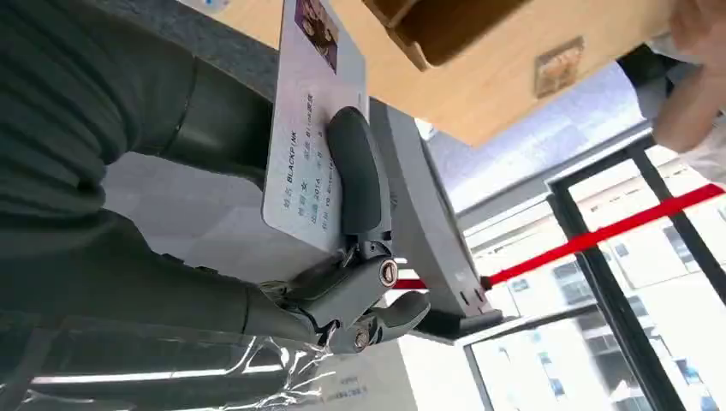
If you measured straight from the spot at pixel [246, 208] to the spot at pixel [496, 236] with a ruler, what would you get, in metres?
Approx. 2.891 m

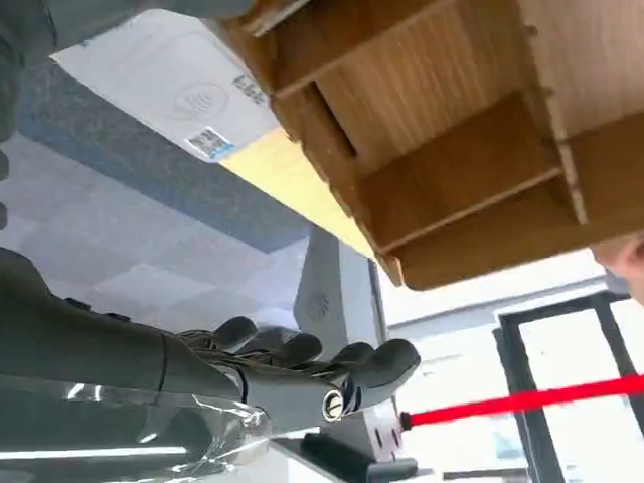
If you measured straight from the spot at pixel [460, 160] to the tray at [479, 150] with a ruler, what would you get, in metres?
Approx. 0.010 m

